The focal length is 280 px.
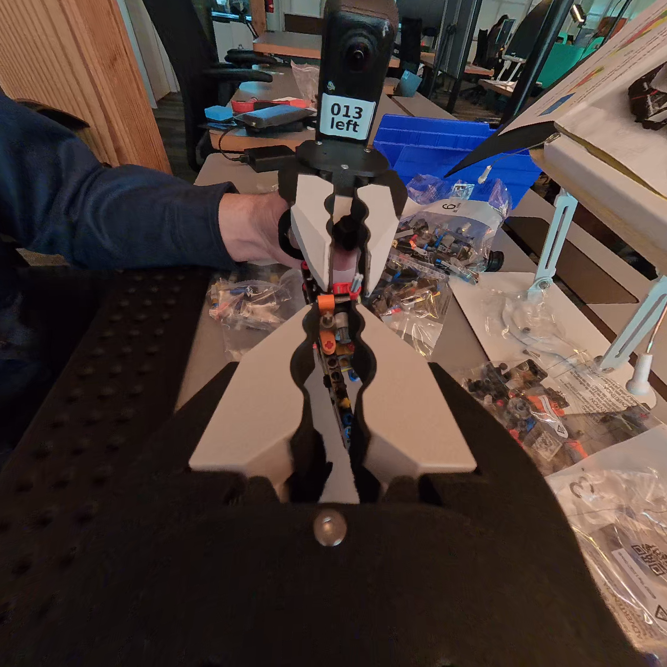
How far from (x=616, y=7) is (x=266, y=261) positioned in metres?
7.740

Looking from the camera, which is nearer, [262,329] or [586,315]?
[262,329]

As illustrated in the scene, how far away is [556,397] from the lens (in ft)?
0.897

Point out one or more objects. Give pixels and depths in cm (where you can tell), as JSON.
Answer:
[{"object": "white stand", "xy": [556, 234], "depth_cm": 33.5}, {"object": "black perforated board", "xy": [108, 343], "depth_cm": 26.5}, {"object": "open booklet", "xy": [595, 72], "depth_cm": 32.8}, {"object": "blue bin", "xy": [433, 144]}, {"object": "assembly", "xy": [330, 339], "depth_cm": 14.3}]

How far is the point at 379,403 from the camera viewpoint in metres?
0.079

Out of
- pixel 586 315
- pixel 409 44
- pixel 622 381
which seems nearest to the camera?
pixel 622 381

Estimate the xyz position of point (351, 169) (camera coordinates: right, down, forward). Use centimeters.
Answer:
(1.3, -12.1, 20.6)

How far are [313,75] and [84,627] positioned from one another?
1.130 meters

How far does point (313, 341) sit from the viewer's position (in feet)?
0.415

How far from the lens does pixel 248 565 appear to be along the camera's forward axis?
0.045m

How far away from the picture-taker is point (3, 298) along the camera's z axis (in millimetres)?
278

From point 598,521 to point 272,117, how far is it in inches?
32.35

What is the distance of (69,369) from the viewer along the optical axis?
244 mm

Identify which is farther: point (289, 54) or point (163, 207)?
point (289, 54)

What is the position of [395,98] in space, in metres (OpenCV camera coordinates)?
(0.247, -0.942, 1.121)

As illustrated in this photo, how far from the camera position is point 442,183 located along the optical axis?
1.645 feet

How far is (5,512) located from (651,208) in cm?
46.1

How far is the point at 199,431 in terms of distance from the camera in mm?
70
